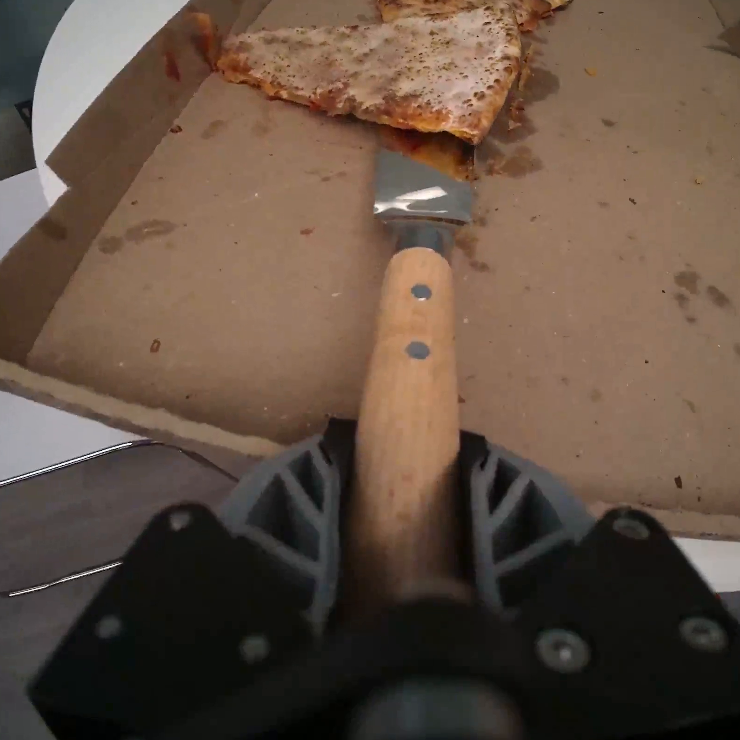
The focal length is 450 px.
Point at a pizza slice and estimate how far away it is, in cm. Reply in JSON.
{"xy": [416, 74], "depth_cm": 23.5}
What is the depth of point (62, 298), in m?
0.178
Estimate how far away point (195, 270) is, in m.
0.191
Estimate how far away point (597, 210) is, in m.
0.233
